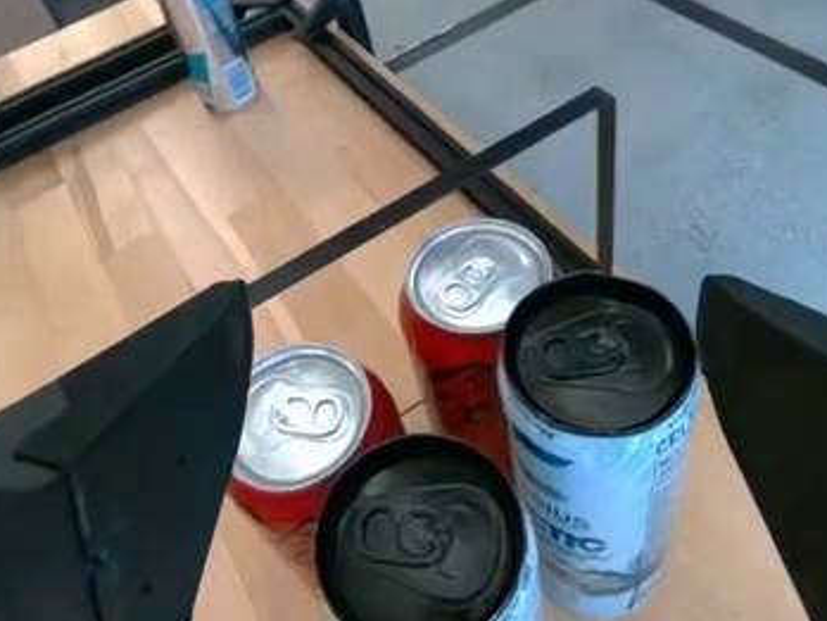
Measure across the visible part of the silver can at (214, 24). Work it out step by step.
True span: about 4.7 cm
Edges: (179, 40), (233, 16)
Span in the image = sqrt((233 - 179)^2 + (40 - 16)^2) = 59 px
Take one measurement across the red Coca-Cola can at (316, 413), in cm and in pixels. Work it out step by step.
True span: about 5.9 cm
Edges: (247, 508), (356, 360)
Span in the image = sqrt((356 - 247)^2 + (508 - 360)^2) = 184 px
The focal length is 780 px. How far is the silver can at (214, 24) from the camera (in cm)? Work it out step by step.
Distance = focal length * true span / span in the image = 780 * 4.7 / 59 = 62.1 cm
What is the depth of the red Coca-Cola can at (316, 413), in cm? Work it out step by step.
Distance = focal length * true span / span in the image = 780 * 5.9 / 184 = 25.0 cm
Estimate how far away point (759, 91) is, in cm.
172.4
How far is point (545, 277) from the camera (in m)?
0.286
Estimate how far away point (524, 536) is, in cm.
18.9
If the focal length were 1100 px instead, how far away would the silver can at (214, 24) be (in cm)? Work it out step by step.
Distance = focal length * true span / span in the image = 1100 * 4.7 / 59 = 87.6 cm
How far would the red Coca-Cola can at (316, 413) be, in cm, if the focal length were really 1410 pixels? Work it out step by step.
Distance = focal length * true span / span in the image = 1410 * 5.9 / 184 = 45.2 cm
